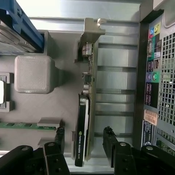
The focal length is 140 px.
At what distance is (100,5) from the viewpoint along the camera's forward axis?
24.8 cm

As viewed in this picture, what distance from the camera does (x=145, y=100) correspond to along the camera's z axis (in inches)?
9.56

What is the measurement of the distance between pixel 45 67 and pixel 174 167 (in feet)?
0.328

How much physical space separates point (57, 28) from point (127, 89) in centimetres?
16.2

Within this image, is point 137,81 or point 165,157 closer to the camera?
point 165,157

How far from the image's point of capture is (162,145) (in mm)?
225

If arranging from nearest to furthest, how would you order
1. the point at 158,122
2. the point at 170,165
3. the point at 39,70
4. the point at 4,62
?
the point at 170,165 → the point at 39,70 → the point at 158,122 → the point at 4,62

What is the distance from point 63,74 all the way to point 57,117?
75mm

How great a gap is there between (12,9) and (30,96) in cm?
16.3

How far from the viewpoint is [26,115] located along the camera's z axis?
242 mm

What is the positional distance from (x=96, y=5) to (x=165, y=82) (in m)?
0.169

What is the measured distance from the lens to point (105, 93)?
0.257 metres

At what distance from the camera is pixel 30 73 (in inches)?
4.08

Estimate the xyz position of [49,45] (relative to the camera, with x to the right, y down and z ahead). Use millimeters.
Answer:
(-57, -62, 212)

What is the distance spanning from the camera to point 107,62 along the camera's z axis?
0.254 metres

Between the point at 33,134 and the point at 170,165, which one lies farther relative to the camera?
the point at 33,134

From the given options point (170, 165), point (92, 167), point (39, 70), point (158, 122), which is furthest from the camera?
point (92, 167)

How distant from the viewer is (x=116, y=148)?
0.325 ft

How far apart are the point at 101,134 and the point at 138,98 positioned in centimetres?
9.2

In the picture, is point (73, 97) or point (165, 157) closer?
point (165, 157)

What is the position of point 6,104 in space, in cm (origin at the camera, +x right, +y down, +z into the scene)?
(-13.3, 2.7, 22.7)

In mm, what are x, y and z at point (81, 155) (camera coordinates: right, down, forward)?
(-7, 86, 179)

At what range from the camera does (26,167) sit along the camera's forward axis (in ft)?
0.281
